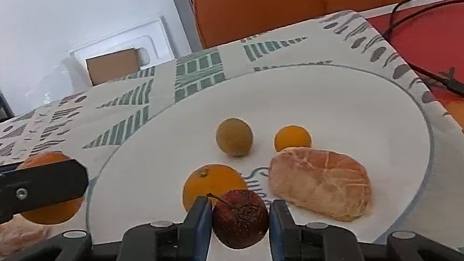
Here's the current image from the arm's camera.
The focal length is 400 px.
* **the olive-brown round fruit at (x=233, y=133) camera depth (centimetres):** 27.7
* **width of the olive-brown round fruit at (x=233, y=133) (centimetres):** 2.6
* **the small dark red fruit at (x=239, y=218) compared to the white plate at (x=359, y=114), nearer:** small dark red fruit
